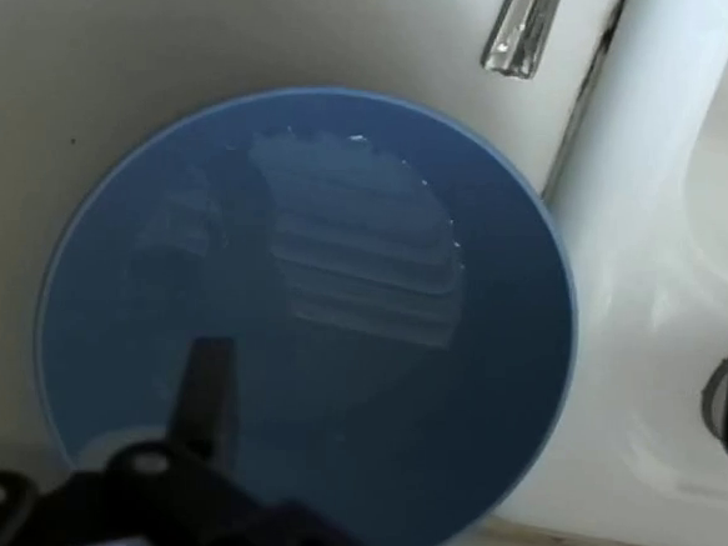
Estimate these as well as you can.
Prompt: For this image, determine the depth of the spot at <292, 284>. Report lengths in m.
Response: 0.335

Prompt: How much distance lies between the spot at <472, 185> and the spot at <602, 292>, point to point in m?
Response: 0.096

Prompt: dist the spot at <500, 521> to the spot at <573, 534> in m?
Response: 0.034

